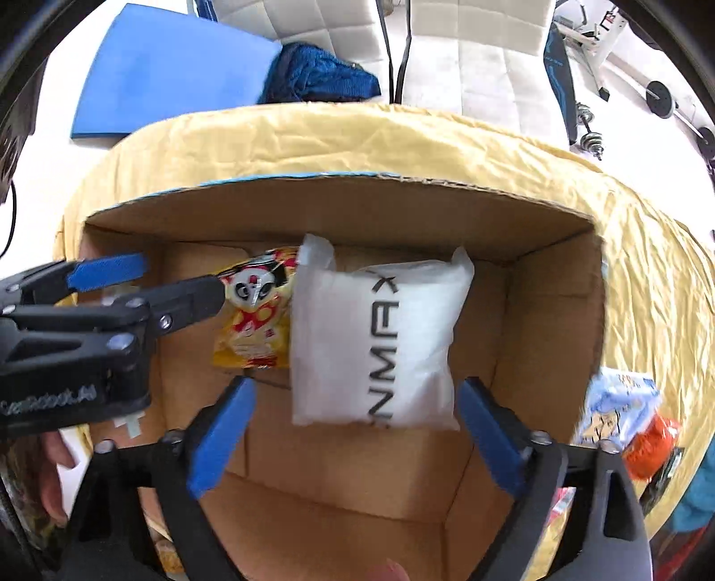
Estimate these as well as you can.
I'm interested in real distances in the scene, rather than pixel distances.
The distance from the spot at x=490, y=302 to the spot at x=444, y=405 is 0.079m.
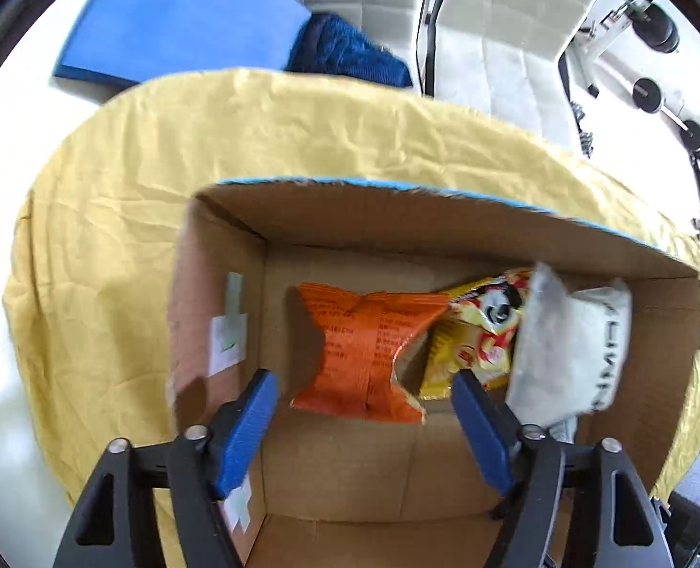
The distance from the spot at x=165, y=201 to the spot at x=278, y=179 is 0.178m.
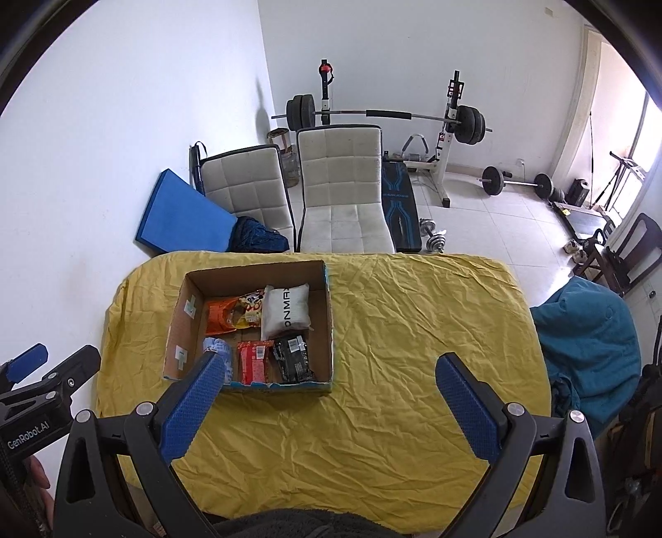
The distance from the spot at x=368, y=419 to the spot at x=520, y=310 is 0.464m.
